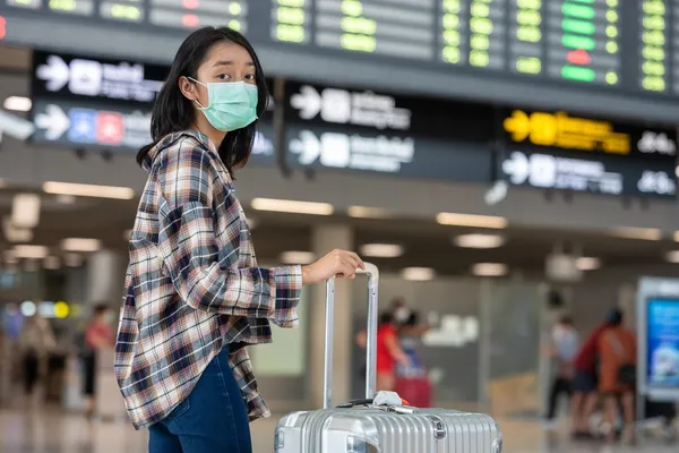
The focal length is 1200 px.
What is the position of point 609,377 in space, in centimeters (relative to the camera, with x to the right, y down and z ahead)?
(320, 179, 1425)

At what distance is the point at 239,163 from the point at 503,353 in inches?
662

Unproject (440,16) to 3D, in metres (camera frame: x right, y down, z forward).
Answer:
(0.78, -1.61, 9.23)

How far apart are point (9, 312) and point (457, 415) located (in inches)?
1725

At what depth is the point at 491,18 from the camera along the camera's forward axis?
9.38m

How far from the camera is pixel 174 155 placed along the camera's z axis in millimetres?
2281

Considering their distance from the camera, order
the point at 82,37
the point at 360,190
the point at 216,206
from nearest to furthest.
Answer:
the point at 216,206 → the point at 82,37 → the point at 360,190

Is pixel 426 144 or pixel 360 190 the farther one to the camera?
pixel 360 190

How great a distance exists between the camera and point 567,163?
1052 centimetres

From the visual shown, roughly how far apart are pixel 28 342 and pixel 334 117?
18.4 m

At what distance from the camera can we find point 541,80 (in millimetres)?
9359

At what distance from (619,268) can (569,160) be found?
15401mm

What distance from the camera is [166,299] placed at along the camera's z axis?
2264mm

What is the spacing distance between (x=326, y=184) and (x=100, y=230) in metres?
7.13

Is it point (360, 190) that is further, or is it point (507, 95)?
point (360, 190)

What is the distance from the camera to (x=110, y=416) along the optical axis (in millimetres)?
16609

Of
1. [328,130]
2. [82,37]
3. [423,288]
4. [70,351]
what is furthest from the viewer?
[70,351]

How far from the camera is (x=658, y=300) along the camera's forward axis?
44.5ft

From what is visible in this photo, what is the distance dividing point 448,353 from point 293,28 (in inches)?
471

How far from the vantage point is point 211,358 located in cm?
225

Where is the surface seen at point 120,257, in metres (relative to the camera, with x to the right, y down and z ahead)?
(-4.22, 0.60, 23.17)

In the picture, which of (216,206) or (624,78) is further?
(624,78)

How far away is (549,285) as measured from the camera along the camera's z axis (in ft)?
84.3
